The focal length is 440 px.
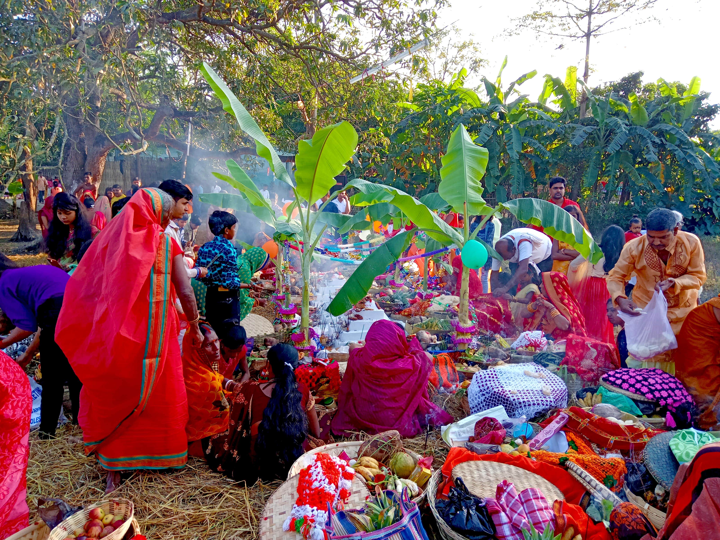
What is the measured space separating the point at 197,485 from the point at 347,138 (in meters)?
3.29

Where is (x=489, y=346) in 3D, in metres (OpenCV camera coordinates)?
(1.48, 0.87, 5.03)

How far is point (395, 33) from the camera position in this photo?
740 cm

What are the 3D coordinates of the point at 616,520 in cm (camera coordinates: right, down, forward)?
(128, 126, 221)

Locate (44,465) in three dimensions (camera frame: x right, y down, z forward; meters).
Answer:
(-2.27, 1.41, 3.17)

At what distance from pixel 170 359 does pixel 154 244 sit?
0.76m

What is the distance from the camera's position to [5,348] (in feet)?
12.5

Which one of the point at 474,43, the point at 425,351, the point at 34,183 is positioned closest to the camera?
the point at 425,351

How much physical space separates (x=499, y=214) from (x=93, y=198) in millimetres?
9826

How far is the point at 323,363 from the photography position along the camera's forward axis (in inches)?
172

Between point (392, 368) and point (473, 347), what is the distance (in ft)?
5.65

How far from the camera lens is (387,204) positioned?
6250 mm

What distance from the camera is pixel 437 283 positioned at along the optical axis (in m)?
8.40

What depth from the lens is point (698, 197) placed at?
34.4 feet

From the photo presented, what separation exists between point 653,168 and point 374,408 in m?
11.3

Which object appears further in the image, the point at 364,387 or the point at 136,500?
the point at 364,387

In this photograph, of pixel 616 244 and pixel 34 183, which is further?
pixel 34 183

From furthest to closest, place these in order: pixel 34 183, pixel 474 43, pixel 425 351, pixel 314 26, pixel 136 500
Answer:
pixel 474 43, pixel 34 183, pixel 314 26, pixel 425 351, pixel 136 500

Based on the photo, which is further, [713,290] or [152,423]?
[713,290]

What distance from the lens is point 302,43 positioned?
7.67 meters

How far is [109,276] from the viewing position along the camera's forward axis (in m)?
2.62

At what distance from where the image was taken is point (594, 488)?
252cm

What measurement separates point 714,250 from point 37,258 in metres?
16.4
